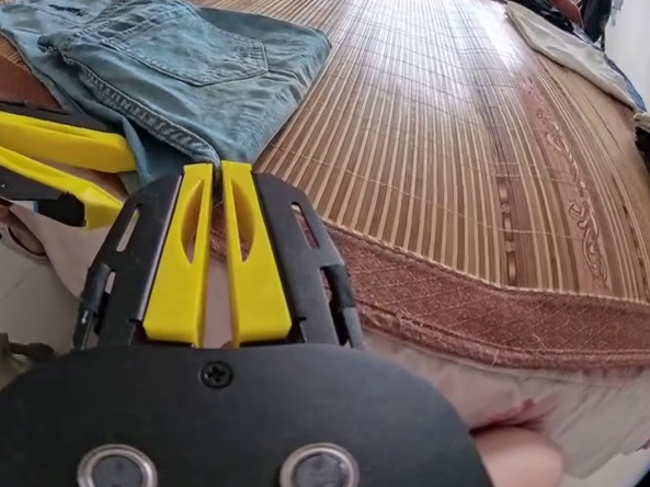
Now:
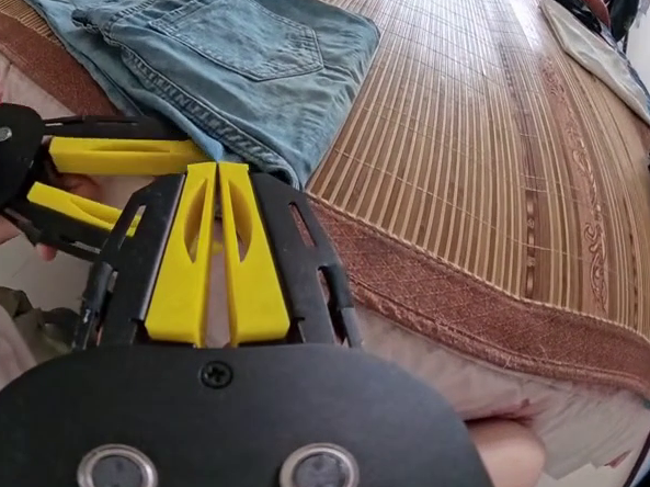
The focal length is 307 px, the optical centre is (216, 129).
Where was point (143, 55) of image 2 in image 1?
[94, 68]
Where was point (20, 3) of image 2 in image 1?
out of view
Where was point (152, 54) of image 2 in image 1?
[102, 66]
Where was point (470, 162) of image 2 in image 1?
[430, 153]
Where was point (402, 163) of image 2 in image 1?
[353, 158]
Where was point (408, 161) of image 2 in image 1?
[359, 156]
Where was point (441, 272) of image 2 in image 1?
[400, 262]
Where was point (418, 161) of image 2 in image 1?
[370, 155]
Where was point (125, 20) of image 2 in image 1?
[81, 39]
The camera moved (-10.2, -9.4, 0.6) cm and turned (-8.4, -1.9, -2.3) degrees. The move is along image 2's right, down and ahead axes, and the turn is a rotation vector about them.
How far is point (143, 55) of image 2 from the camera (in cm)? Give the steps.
Match in image 1: (94, 68)
Lens distortion: too large to triangulate
Depth ≈ 70.5 cm
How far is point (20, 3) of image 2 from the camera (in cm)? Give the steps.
Match in image 1: out of view, so can't triangulate
Depth ≈ 107.7 cm
